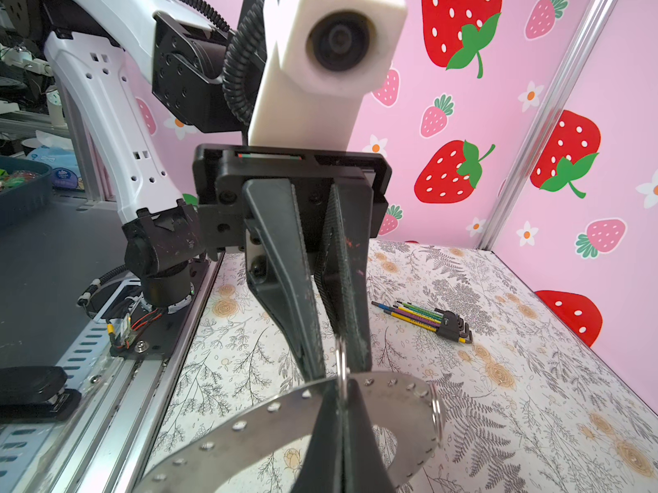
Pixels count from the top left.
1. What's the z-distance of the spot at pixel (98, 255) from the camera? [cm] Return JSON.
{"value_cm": 50.8}
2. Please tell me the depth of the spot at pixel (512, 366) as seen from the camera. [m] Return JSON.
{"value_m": 0.452}
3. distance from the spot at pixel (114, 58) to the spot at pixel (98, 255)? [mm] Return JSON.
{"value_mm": 320}
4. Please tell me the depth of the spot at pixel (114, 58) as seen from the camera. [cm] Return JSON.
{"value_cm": 33.3}
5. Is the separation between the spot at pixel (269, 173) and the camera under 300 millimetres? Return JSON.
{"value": true}
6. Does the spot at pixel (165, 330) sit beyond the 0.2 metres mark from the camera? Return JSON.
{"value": true}
